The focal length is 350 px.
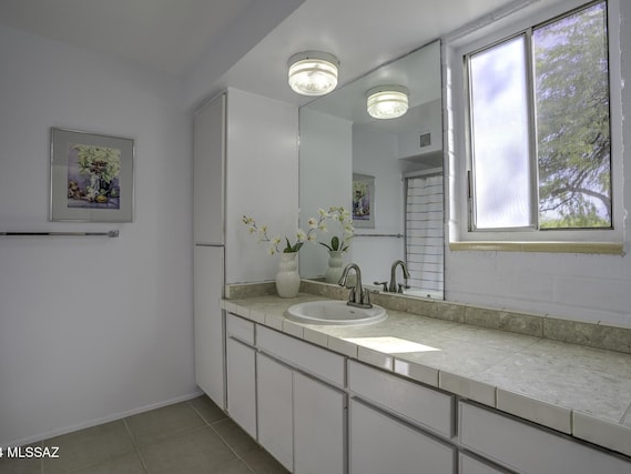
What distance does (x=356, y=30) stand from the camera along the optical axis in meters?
1.55

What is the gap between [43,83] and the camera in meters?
2.10

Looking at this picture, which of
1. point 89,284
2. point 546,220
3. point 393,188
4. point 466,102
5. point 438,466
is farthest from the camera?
point 89,284

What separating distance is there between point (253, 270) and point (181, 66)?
4.85 feet

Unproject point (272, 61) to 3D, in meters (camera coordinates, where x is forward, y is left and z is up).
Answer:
(1.84, 0.23, 0.92)

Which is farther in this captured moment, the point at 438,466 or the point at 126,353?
the point at 126,353

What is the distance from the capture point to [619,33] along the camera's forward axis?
1.13 m

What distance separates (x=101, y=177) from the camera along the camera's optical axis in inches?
88.9

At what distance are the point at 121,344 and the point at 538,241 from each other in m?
2.48

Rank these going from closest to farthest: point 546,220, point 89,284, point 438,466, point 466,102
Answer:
1. point 438,466
2. point 546,220
3. point 466,102
4. point 89,284

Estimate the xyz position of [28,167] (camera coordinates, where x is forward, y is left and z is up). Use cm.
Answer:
(204, 167, 41)

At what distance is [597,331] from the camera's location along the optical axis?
1134mm

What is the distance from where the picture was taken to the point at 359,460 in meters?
1.25

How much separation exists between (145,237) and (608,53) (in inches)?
102

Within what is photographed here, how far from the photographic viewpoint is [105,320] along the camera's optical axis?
2.29 metres

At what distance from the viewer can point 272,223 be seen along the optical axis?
2386 millimetres

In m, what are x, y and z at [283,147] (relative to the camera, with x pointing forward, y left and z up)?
(2.43, 0.22, 0.62)

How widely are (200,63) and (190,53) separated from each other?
88 mm

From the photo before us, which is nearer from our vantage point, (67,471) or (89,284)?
(67,471)

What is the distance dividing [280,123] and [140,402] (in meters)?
2.14

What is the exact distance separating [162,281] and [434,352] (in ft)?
6.66

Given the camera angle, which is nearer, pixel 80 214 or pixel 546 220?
pixel 546 220

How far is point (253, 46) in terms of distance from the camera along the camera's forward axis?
1714 mm
